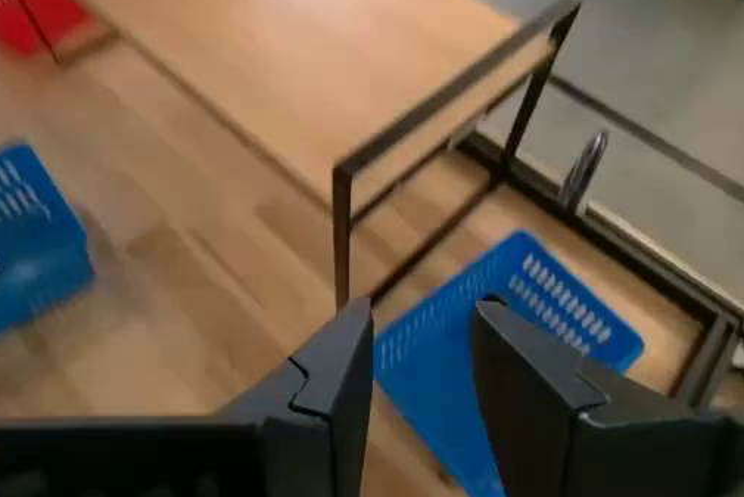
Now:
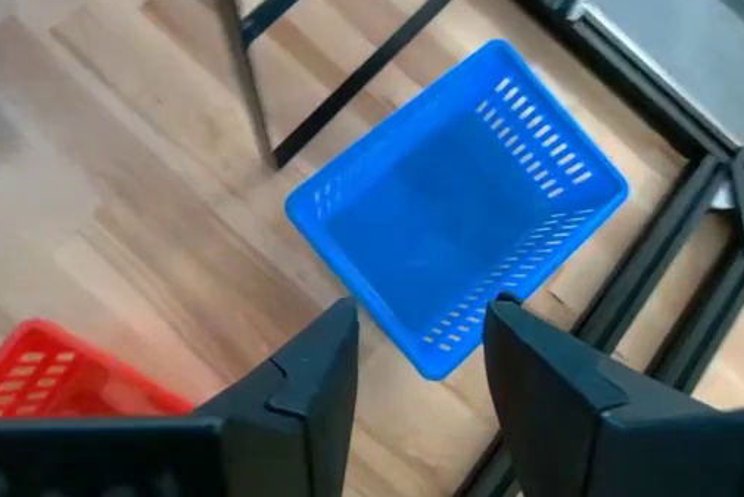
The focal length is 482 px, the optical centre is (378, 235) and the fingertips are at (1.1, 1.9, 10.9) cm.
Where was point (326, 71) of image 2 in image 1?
[387, 256]
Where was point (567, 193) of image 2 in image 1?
[594, 350]
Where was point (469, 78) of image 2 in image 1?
[500, 257]
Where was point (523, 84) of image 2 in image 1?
[543, 260]
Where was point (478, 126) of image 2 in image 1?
[510, 295]
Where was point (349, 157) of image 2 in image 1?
[407, 318]
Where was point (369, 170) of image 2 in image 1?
[423, 330]
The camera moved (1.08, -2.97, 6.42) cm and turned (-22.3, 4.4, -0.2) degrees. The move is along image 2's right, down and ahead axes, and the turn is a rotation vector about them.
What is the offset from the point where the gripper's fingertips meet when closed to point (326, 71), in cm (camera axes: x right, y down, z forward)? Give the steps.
In image 1: (387, 256)
Lens distortion: small
Without the rotation = (387, 256) rotated by (22.3, -4.4, 0.2) degrees = (349, 61)
Disparity in x = 349 − 326 = 23 px
Pixels from centre = 349 − 378 = -29 px
Depth = (focal length × move right − pixels from centre × move ahead) ÷ disparity = (482 × 1.08 − (-29) × 6.42) ÷ 23 = (520.56 − (-186.18)) ÷ 23 = 706.74 ÷ 23 = 30.7 cm
Right of the camera = (x − centre x) × depth ÷ focal length = (326 − 378) × 30.7 ÷ 482 = -3.3 cm
Down from the camera = (y − centre y) × depth ÷ focal length = (71 − 235) × 30.7 ÷ 482 = -10.4 cm
From the fingertips = (right, down, depth) − fingertips = (-3.3, -10.4, 30.7) − (1.1, 1.9, 10.9) = (-4.4, -12.3, 19.8) cm
Would the fingertips close on that exact spot? no
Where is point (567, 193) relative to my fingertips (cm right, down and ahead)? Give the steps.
In image 1: (594, 350)
Lens distortion: small
Without the rotation = (594, 350) rotated by (22.3, -4.4, 0.2) degrees = (548, 160)
Disparity in y = 160 − 193 = -33 px
Pixels from centre = 160 − 235 = -75 px
Depth = (focal length × move down − pixels from centre × move ahead) ÷ disparity = (482 × (-2.97) − (-75) × 6.42) ÷ (-33) = (-1431.54 − (-481.5)) ÷ (-33) = -950.04 ÷ (-33) = 28.8 cm
Right of the camera = (x − centre x) × depth ÷ focal length = (567 − 378) × 28.8 ÷ 482 = 11.3 cm
Down from the camera = (y − centre y) × depth ÷ focal length = (193 − 235) × 28.8 ÷ 482 = -2.5 cm
From the fingertips = (right, down, depth) − fingertips = (11.3, -2.5, 28.8) − (1.1, 1.9, 10.9) = (10.2, -4.4, 17.9) cm
Would the fingertips close on that exact spot? no
